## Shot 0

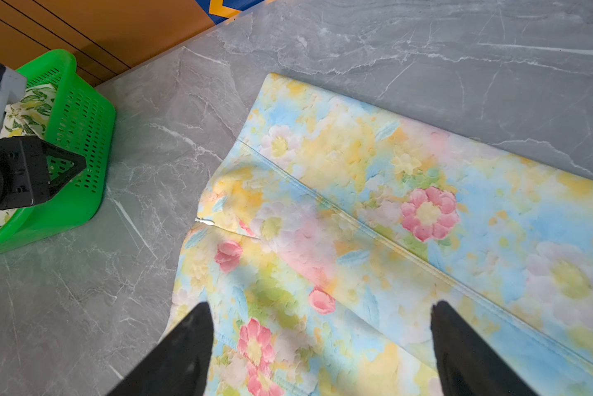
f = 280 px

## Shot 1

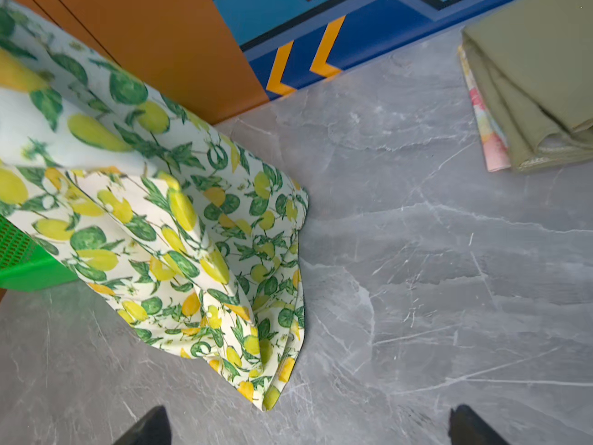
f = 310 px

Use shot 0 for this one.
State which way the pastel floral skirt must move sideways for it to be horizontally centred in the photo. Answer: left
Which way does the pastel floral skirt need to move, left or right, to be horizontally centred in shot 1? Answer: right
